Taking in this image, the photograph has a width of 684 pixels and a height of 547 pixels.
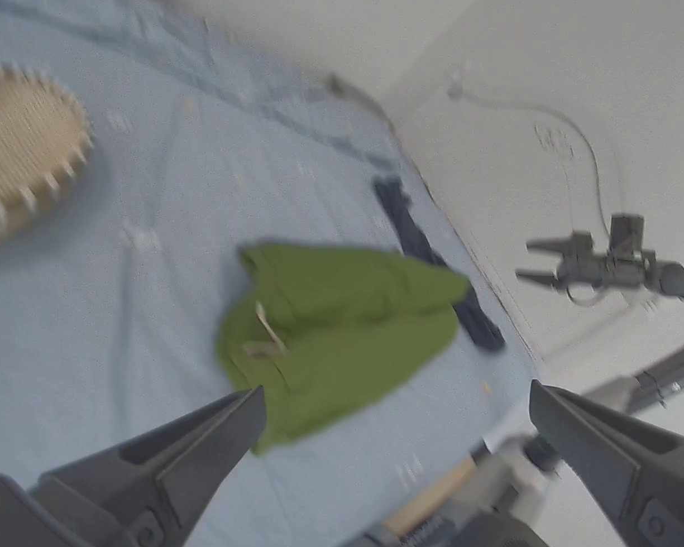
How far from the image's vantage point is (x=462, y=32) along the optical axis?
4.199 feet

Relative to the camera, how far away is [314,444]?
307mm

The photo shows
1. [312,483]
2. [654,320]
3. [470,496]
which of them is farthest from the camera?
[654,320]

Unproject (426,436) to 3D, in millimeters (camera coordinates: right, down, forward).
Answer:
(121, 254, 404)

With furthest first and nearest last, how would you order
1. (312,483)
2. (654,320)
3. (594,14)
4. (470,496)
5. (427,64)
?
(427,64)
(594,14)
(654,320)
(470,496)
(312,483)

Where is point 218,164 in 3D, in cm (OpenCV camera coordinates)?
(-22.4, -18.6, 48.2)

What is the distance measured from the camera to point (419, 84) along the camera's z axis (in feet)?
4.980

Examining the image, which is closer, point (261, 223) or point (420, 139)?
point (261, 223)

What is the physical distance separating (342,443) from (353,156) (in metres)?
0.830

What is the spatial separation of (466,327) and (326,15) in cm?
174.4

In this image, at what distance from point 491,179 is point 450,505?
1123 millimetres

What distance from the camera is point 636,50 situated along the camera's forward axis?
541 millimetres

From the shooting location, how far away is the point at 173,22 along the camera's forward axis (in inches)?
21.25

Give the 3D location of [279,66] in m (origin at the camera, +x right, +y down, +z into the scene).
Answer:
(-0.226, -0.650, 0.801)

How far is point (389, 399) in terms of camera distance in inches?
16.21

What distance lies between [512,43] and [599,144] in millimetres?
733

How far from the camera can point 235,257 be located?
1.307 ft

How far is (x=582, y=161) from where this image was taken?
0.758 m

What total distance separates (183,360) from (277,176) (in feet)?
1.344

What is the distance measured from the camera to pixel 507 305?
0.963 metres

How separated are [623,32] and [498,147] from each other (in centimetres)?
77.6

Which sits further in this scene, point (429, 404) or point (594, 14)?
point (594, 14)
